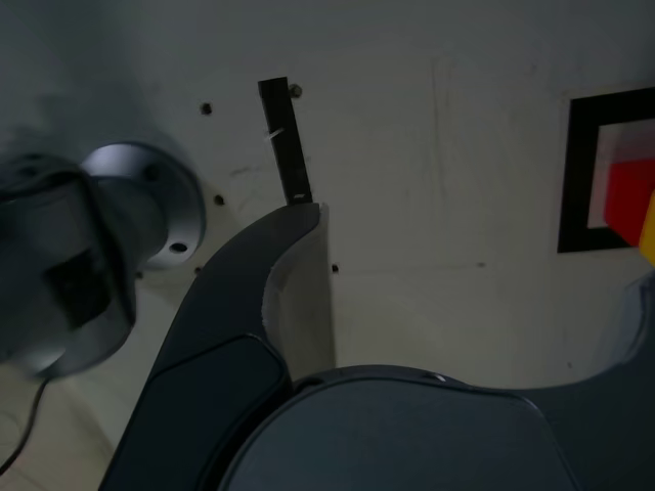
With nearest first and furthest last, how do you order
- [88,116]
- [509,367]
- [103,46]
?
1. [103,46]
2. [88,116]
3. [509,367]

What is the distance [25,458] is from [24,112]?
47.5 centimetres

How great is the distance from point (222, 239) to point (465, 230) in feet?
0.62

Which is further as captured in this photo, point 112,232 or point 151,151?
point 151,151

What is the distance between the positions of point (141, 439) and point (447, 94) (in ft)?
0.82

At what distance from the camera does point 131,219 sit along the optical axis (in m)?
0.26

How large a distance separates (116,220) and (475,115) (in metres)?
0.24

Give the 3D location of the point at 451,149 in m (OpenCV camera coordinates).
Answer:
(0.085, -0.064, 0.265)

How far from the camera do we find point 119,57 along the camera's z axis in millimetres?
270

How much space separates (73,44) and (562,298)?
0.40m

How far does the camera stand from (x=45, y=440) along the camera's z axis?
496 millimetres

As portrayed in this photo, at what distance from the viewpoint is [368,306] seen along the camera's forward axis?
0.33m

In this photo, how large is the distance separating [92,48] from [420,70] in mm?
220

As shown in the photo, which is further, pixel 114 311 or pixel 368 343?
pixel 368 343

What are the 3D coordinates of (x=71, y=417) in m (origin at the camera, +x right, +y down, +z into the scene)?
(-0.299, 0.203, 0.467)

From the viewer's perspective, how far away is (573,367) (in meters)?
0.33

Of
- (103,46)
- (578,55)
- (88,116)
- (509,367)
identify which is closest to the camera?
(578,55)

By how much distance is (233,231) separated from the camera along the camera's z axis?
319mm

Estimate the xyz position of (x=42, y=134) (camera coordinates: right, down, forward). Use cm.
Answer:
(-21.8, -8.6, 30.5)

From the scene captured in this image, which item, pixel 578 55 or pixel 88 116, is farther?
pixel 88 116

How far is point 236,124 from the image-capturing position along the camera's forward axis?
279mm

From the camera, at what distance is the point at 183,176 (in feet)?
0.97

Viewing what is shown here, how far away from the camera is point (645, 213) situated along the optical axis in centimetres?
22.6
